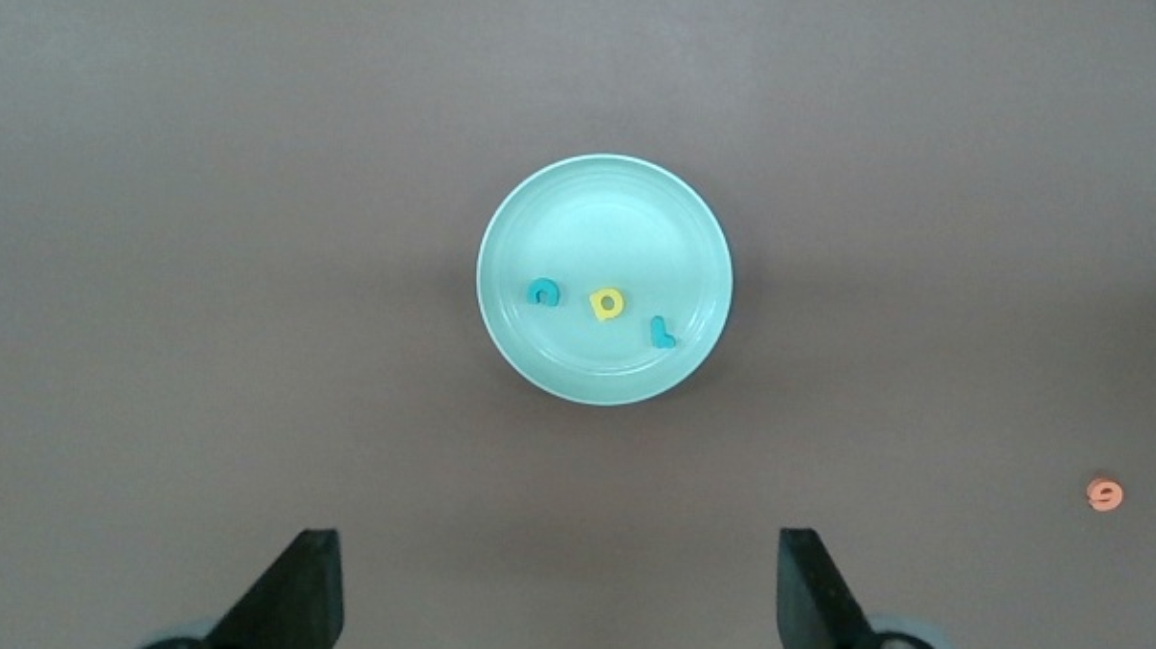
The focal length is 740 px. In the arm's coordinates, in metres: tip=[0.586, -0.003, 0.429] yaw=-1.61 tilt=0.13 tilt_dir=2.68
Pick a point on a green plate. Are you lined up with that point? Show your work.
Green plate: pixel (603, 207)
Spot straight below the gripper: (624, 232)
Gap right in the picture ≈ -0.016 m
Gap up in the picture ≈ 0.019 m
Picture right, in the arm's axes = (cos(yaw), sin(yaw)) = (cos(-1.61), sin(-1.61)) = (-0.039, -0.999)
Picture up, in the arm's axes = (-sin(yaw), cos(yaw)) = (0.999, -0.039)
Move = gap right * picture right + gap up * picture up = -0.016 * (-0.039, -0.999) + 0.019 * (0.999, -0.039) = (0.020, 0.015) m
New position = tip + move = (0.586, -0.003) + (0.020, 0.015) = (0.606, 0.012) m
Length of the move = sqrt(0.020^2 + 0.015^2) = 0.025 m
Lined up (within 0.02 m)? 0.025 >= 0.02, so no
